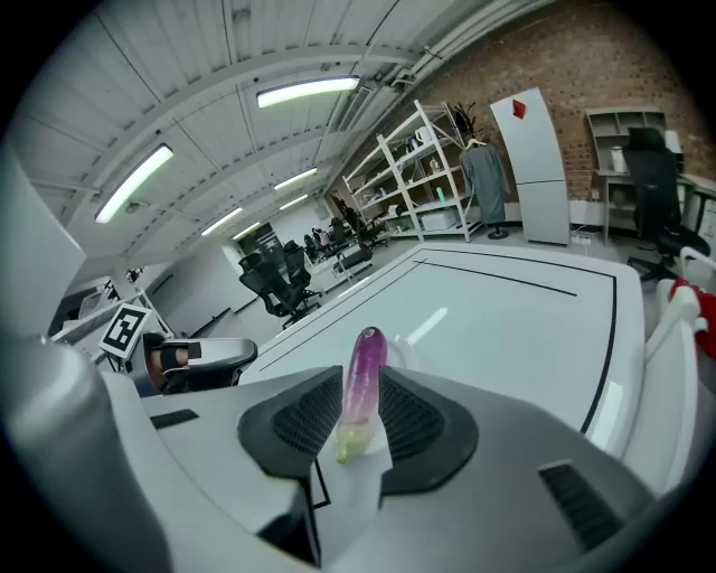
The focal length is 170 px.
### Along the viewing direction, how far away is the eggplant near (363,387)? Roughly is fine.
approximately 16 cm

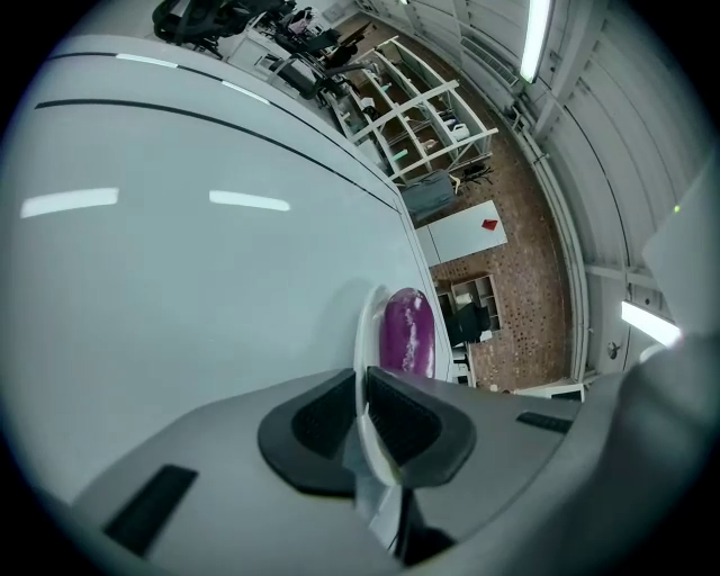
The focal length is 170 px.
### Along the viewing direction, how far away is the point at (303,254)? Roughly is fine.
approximately 11 cm

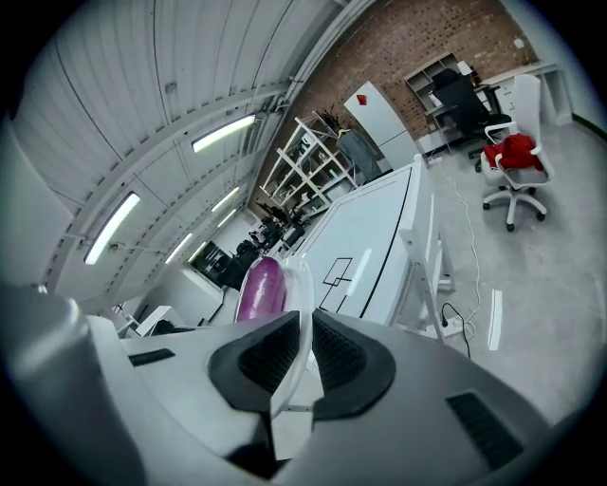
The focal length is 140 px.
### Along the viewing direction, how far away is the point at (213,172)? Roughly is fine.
approximately 273 cm

